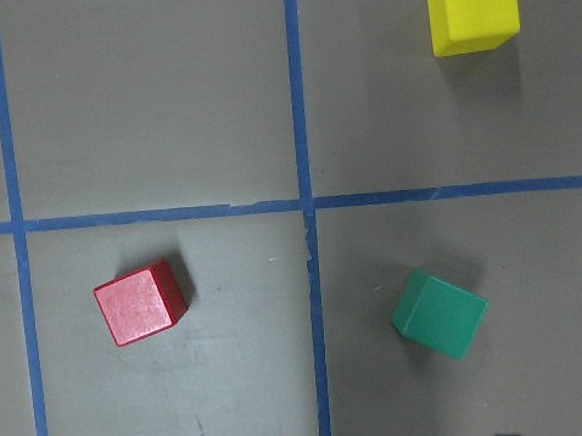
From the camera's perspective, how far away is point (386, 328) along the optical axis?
46.4 cm

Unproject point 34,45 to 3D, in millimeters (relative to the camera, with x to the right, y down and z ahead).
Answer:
(-202, -136, 446)

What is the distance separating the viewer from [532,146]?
0.457m

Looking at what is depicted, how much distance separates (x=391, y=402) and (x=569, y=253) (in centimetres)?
18.8

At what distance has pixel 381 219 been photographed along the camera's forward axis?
1.505 ft

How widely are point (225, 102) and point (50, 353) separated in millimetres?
254

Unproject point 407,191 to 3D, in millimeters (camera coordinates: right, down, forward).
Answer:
(93, -21, 458)

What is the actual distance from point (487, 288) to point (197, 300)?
0.777 ft

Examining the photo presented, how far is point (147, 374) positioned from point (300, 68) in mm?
279

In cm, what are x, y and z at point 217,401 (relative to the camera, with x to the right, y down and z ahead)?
(-6.2, 15.4, 46.5)

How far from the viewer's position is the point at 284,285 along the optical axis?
46.1cm

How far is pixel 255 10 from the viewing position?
44.8 cm

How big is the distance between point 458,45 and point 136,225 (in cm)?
28.2

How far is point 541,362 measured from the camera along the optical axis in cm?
46.7

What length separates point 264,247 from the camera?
459mm

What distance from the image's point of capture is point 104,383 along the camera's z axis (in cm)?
46.3

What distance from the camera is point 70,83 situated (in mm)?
448

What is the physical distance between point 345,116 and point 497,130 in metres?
0.121
